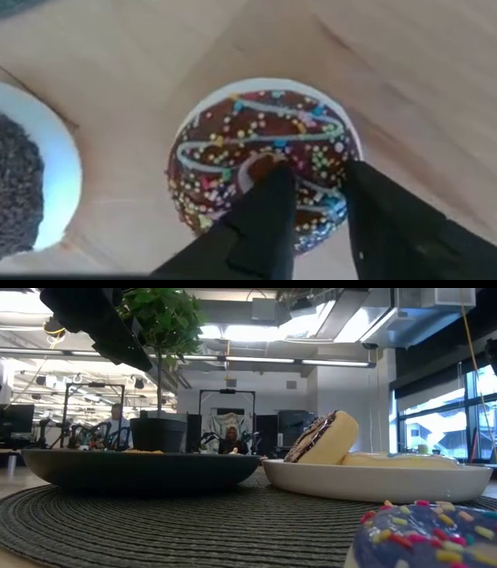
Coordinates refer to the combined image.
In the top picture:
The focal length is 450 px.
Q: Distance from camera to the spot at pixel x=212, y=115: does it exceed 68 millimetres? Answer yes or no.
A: yes
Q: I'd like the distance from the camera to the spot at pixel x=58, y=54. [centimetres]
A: Looks like 12.8 centimetres.
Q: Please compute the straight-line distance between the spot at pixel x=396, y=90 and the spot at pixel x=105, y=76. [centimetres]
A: Roughly 8.1 centimetres in a straight line.
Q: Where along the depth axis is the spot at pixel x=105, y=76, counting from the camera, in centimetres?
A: 12.8 centimetres, roughly.
